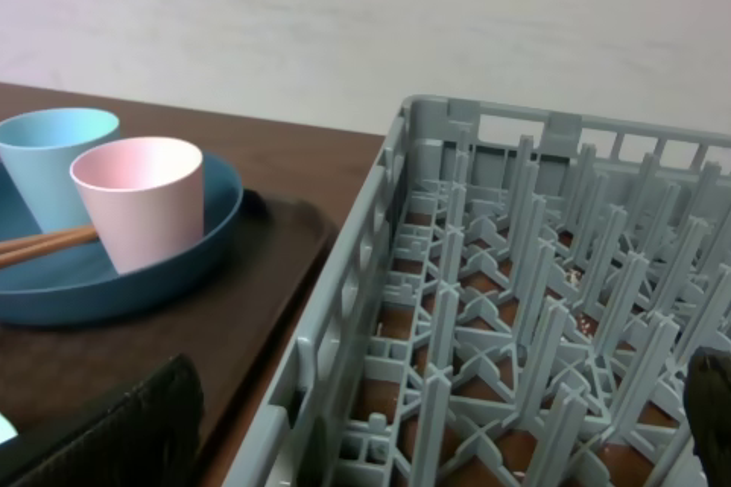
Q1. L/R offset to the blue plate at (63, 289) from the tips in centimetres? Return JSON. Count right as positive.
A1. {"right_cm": -20.3}

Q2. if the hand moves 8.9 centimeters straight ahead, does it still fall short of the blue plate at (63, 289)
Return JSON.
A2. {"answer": true}

